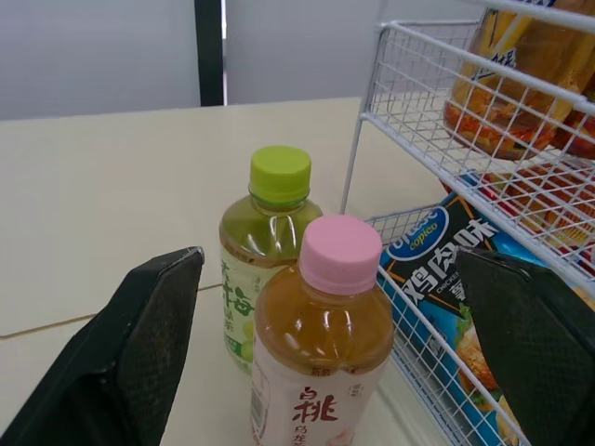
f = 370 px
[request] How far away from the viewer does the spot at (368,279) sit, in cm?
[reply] 13 cm
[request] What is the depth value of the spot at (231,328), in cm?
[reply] 23 cm
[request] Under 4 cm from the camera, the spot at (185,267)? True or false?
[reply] false
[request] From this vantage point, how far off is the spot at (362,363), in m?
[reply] 0.14 m
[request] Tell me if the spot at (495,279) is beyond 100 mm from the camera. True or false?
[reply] false
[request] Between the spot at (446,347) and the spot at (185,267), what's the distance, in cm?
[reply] 19 cm
